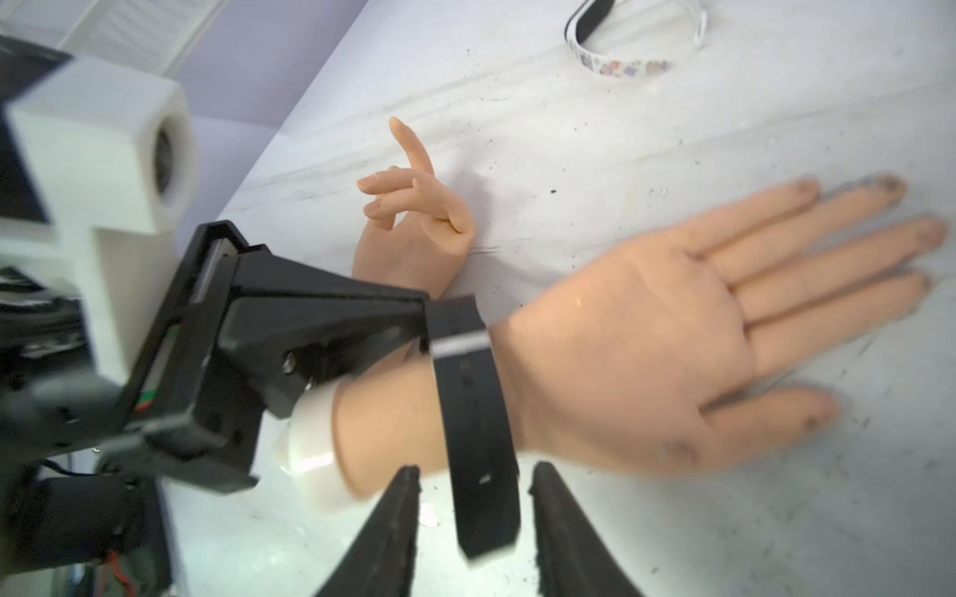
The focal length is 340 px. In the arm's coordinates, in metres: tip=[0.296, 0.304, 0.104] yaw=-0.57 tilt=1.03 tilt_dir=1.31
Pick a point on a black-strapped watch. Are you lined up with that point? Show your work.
Black-strapped watch: pixel (483, 463)
Going straight down, the gripper lands at: (487, 484)
Offset right in the picture: about 0.000 m
Offset up in the picture: about 0.004 m
Picture right, in the arm's axes = (cos(yaw), sin(yaw)) = (cos(-0.57), sin(-0.57)) = (0.842, -0.540)
Picture up, in the arm's axes = (-sin(yaw), cos(yaw)) = (0.540, 0.842)
Move = offset right * picture right + offset up * picture up = 0.000 * (0.842, -0.540) + 0.004 * (0.540, 0.842) = (0.002, 0.003) m
New position = tip + move = (0.296, 0.304) + (0.002, 0.003) = (0.298, 0.307) m
Length of the move = sqrt(0.002^2 + 0.003^2) = 0.004 m
Lined up (within 0.02 m)? 0.004 < 0.02, so yes
